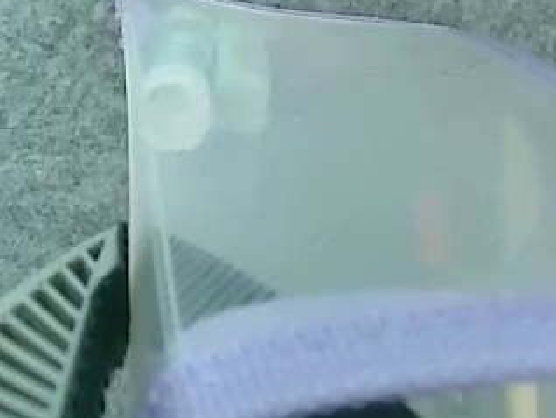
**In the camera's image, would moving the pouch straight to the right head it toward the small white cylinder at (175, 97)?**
no

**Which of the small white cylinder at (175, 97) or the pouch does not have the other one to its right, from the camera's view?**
the pouch

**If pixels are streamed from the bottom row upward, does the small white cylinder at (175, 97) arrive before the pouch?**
no

